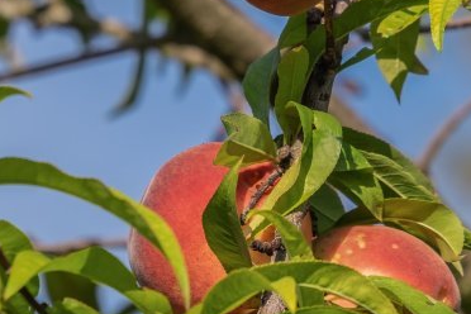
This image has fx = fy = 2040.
What's the depth to the peach near [186, 220]? (in meters)
About 0.799 meters.

gripper aperture needed for the peach near [186, 220]? (in meters)
Approximately 0.066 meters.

